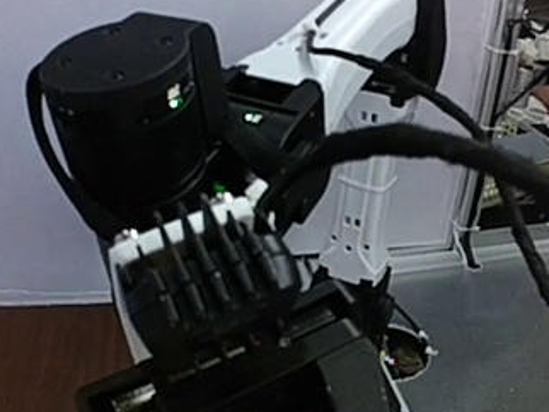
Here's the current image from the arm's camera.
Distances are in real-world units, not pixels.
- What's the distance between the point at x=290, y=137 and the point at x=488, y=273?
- 64.9 centimetres
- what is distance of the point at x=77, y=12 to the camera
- 61.8 centimetres
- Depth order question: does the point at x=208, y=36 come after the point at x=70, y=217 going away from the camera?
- no
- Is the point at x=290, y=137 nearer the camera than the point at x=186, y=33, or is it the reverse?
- the point at x=186, y=33
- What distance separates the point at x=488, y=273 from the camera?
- 82.7 centimetres
